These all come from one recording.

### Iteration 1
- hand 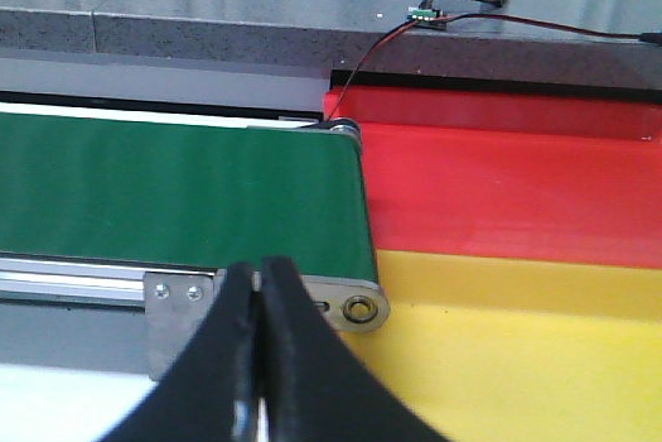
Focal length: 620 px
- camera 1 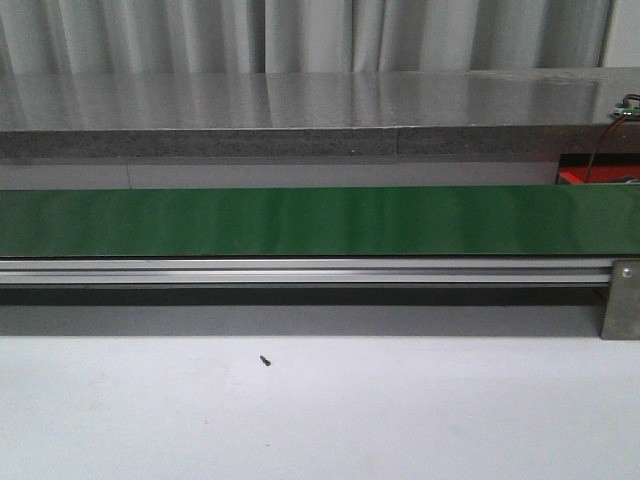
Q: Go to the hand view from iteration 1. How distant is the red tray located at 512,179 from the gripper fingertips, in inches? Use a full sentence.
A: The red tray located at 512,179 sits 17.4 in from the gripper's fingertips.

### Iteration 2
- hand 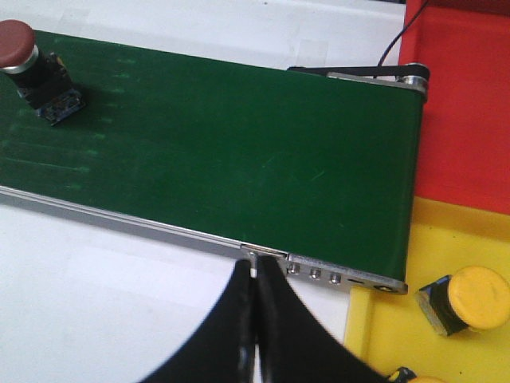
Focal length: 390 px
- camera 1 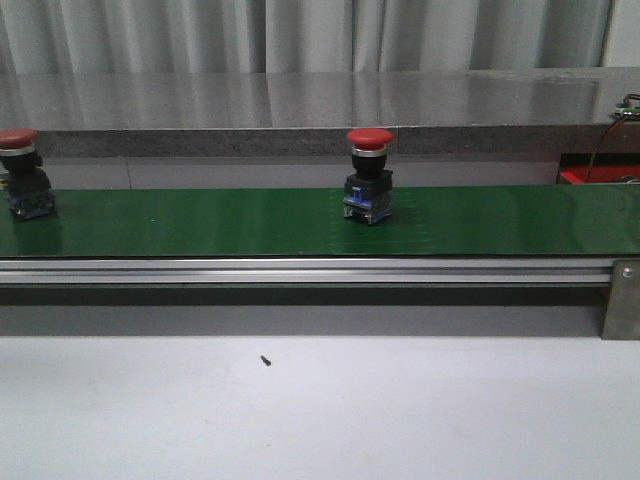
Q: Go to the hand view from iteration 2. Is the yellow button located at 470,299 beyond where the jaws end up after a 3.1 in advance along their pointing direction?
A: yes
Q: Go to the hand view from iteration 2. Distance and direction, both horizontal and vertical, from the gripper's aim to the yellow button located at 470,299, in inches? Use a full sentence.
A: Lining up the fingers on the yellow button located at 470,299 means moving them 5.1 in right and 3.2 in down.
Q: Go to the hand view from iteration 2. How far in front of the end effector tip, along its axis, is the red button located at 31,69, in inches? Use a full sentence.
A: The forward offset of the red button located at 31,69 from the gripper's fingertips along the gripper's axis is 7.1 in.
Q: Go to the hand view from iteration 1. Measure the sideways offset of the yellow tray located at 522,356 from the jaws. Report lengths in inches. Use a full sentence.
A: Relative to the jaws, the side-to-side position of the yellow tray located at 522,356 is 5.5 in right.
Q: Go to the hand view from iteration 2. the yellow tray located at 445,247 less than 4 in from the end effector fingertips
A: no
